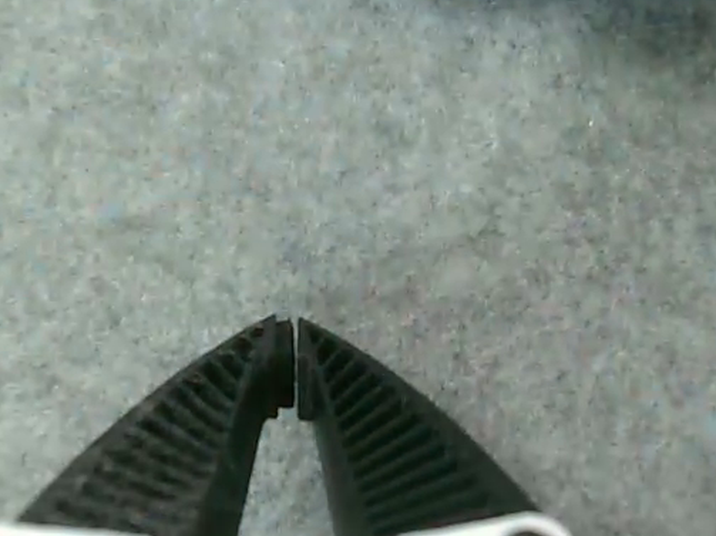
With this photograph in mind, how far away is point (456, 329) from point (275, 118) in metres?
0.060

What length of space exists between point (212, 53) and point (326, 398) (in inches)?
3.14

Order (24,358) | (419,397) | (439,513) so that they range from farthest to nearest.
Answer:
1. (24,358)
2. (419,397)
3. (439,513)

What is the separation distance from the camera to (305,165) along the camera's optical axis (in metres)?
0.139

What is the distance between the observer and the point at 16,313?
5.22 inches

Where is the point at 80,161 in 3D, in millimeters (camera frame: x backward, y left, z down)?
(-135, 59, -23)

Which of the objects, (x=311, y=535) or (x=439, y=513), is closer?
(x=439, y=513)

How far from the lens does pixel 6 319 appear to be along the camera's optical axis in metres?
0.132

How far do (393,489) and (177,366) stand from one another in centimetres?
6.2

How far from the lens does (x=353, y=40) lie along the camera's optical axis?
142 millimetres

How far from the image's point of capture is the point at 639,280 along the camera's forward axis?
14.4 centimetres

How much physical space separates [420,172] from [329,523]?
7.7 cm

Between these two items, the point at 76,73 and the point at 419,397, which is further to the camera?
the point at 76,73

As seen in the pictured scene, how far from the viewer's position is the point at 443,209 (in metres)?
0.141

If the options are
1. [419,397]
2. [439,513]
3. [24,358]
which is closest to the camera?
[439,513]

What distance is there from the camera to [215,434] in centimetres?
9.7

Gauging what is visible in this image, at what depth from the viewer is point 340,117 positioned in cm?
14.0

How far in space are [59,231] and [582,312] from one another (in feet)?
0.371

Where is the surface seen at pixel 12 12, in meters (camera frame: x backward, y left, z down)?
(-0.136, 0.075, -0.055)

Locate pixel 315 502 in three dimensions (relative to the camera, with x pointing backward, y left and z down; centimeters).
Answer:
(-13.6, 0.9, 4.9)

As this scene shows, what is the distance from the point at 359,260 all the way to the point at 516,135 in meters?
0.044

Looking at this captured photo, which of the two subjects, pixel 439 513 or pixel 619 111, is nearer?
pixel 439 513

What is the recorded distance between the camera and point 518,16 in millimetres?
145
